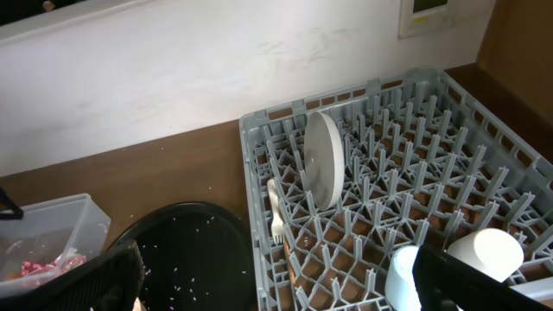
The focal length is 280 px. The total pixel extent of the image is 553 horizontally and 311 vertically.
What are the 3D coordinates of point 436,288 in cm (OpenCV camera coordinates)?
(4.8, 4.0, 8.2)

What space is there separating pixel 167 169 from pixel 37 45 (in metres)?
0.418

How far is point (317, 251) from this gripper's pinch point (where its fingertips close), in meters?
0.455

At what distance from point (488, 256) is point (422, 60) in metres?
0.584

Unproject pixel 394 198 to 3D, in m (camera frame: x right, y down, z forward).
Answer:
(0.236, 0.085, 0.548)

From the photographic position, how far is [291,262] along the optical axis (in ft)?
1.655

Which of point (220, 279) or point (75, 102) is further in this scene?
point (75, 102)

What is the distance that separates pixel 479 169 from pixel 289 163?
1.291 feet

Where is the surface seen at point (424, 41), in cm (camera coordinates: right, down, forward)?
(40.1, -30.0, 74.1)

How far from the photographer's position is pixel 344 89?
699 mm

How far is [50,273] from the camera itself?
0.506 m

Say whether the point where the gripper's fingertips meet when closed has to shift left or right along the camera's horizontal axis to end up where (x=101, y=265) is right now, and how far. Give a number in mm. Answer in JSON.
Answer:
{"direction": "left", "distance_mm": 46}

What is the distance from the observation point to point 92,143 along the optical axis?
88.0cm

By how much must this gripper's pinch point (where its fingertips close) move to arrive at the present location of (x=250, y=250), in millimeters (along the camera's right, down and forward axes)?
(-47, 153, 458)

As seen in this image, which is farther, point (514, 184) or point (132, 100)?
point (132, 100)

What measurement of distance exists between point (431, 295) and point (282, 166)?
0.590 metres

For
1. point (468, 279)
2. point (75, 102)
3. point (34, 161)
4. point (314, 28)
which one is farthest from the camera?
point (34, 161)

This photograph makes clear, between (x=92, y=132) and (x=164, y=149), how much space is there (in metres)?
0.230

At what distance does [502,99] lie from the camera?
68.2 centimetres

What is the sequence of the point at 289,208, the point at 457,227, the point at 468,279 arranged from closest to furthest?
the point at 468,279 < the point at 457,227 < the point at 289,208

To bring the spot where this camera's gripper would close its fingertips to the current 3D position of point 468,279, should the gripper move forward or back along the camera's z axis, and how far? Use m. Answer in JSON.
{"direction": "back", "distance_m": 0.025}

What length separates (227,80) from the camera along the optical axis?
769 mm

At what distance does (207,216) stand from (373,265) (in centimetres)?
35.9

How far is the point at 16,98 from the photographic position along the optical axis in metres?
0.748

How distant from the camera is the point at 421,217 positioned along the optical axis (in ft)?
1.699

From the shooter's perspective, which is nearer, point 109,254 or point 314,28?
point 109,254

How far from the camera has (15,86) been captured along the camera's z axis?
724 millimetres
